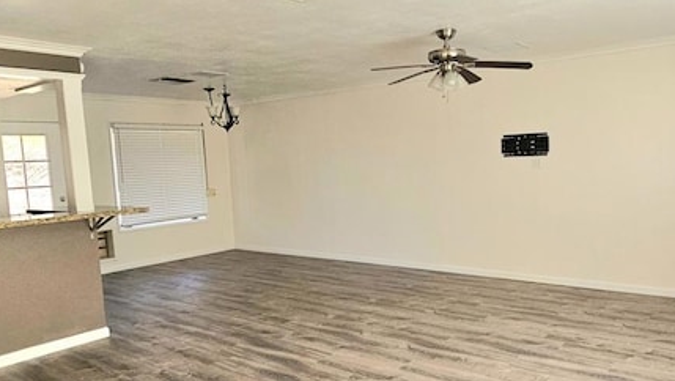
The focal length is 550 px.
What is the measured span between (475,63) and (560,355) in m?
2.24

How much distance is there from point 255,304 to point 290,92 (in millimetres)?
3467

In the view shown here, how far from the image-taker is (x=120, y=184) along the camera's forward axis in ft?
26.3

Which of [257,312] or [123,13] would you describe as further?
[257,312]

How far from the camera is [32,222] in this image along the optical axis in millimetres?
4335

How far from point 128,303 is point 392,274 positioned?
3.04 m

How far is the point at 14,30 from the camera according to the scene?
420 centimetres

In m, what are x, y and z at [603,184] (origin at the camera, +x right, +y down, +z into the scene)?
(2.75, -0.06, 5.48)

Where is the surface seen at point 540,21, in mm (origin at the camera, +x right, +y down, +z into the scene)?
(1561, -1296, 4180)

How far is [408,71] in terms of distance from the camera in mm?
6392

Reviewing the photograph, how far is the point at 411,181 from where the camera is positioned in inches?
281

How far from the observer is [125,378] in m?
3.91

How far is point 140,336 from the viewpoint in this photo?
4.90 m

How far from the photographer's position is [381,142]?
7408 mm

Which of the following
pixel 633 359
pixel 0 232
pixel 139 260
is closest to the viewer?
pixel 633 359

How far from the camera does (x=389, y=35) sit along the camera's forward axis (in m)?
4.52

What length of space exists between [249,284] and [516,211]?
3.29 metres

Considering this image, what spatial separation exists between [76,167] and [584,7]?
13.6 ft

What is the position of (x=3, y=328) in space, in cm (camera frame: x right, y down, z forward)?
(-255, 107, 443)

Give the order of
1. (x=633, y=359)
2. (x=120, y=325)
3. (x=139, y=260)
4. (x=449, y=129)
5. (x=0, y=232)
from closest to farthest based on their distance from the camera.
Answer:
1. (x=633, y=359)
2. (x=0, y=232)
3. (x=120, y=325)
4. (x=449, y=129)
5. (x=139, y=260)

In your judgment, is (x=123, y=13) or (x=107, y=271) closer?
(x=123, y=13)

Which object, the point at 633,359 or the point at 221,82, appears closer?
the point at 633,359

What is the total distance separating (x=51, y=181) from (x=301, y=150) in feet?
10.7
